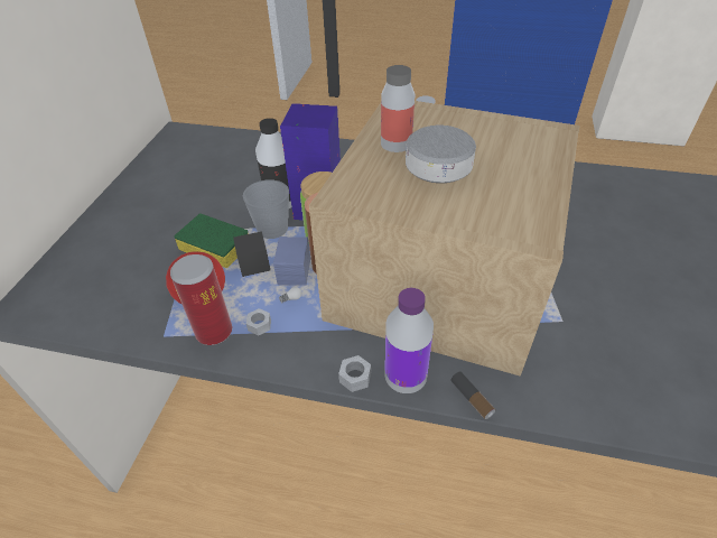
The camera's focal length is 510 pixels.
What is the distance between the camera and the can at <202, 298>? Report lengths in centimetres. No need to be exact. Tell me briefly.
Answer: The can at <202, 298> sits 65 cm from the camera.
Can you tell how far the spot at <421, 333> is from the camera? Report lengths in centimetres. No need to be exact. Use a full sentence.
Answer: The distance between the lens and the spot at <421, 333> is 59 cm.
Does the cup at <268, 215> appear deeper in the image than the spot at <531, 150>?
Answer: yes
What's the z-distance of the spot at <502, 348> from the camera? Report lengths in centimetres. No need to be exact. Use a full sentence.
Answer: From the viewpoint of this photo, the spot at <502, 348> is 65 cm away.
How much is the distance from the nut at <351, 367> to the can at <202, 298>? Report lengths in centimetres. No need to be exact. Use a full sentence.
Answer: The estimated distance from the can at <202, 298> to the nut at <351, 367> is 21 cm.
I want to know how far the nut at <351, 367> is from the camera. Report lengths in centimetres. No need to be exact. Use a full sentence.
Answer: The nut at <351, 367> lies at roughly 68 cm from the camera.
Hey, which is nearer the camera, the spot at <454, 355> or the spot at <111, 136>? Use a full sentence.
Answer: Of the two, the spot at <454, 355> and the spot at <111, 136>, the one nearest the camera is the spot at <454, 355>.
